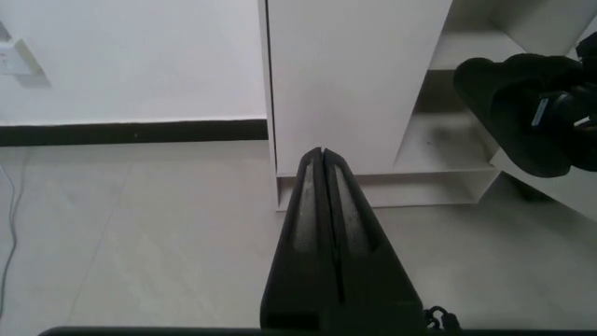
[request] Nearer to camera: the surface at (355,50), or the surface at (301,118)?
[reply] The surface at (355,50).
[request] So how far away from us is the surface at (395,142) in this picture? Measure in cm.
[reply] 51.4 cm.
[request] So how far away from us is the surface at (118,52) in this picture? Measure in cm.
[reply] 59.7 cm.
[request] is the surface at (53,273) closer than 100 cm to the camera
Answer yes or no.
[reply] Yes.
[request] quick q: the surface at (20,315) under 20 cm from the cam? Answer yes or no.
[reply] No.
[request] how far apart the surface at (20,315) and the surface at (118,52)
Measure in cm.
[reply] 50.7 cm.
